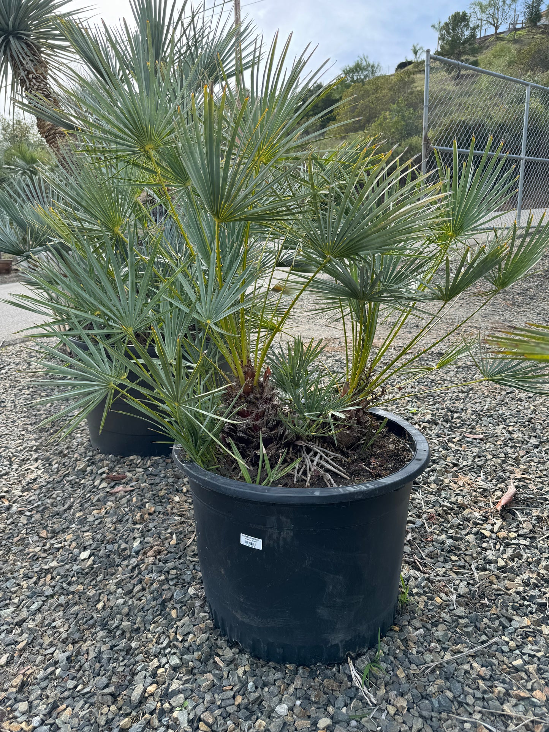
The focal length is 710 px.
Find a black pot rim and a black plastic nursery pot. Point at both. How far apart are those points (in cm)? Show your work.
Black pot rim: pixel (321, 492), depth ≈ 148.6 cm
Black plastic nursery pot: pixel (303, 558), depth ≈ 154.2 cm
Gap across the image ≈ 15.9 cm
Depth gap = 154.2 - 148.6 = 5.6 cm
Straight-line distance = sqrt(gap across the image^2 + depth gap^2) = sqrt(15.9^2 + 5.6^2) = 16.9 cm
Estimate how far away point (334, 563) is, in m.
1.549
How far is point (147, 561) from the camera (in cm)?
189.8
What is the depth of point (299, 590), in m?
1.564
